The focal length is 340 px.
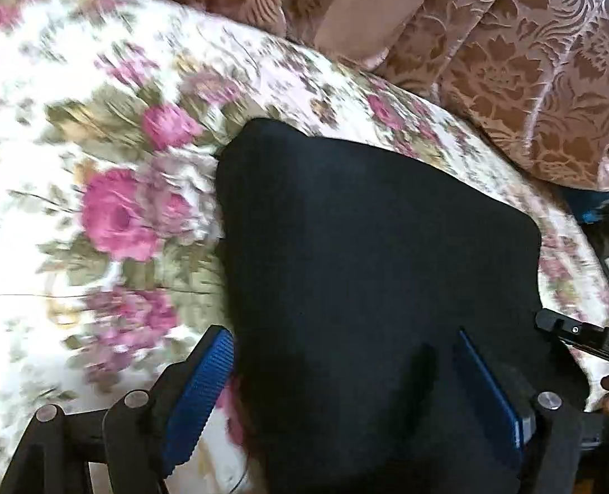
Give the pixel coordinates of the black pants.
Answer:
(378, 269)

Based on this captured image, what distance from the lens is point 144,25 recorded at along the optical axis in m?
0.27

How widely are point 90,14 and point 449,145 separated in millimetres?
538

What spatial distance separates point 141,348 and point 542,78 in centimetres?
68.5

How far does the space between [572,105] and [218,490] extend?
2.478 feet

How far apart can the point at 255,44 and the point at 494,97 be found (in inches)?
18.53

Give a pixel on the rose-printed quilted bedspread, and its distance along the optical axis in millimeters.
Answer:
(71,158), 170 millimeters

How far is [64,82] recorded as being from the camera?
0.629 feet

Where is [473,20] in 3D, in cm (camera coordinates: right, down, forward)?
(25.8, -36.0, 40.7)

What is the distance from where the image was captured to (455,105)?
0.61 meters

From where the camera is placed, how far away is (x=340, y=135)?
34.2cm

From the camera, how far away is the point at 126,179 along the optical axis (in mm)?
187

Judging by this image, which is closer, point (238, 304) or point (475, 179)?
point (238, 304)

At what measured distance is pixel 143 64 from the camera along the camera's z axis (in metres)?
0.24

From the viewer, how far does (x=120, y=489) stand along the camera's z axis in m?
0.05

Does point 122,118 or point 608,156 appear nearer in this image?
point 122,118

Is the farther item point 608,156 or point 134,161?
point 608,156

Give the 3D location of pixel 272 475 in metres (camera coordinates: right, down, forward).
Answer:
(-0.017, 0.104, 0.131)

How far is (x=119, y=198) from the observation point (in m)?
0.18
